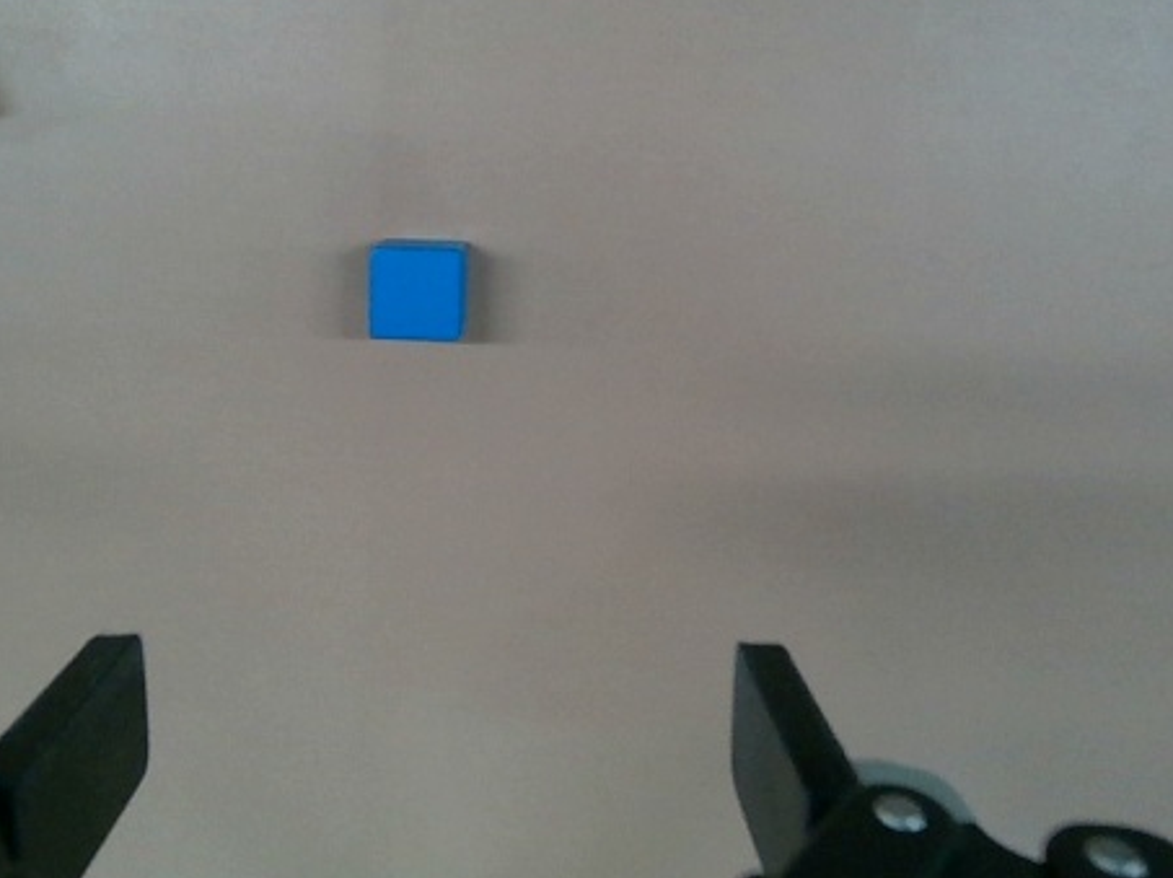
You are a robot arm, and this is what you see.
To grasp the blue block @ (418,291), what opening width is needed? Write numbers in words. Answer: Five centimetres
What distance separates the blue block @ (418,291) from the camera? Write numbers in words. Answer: Fifty-three centimetres
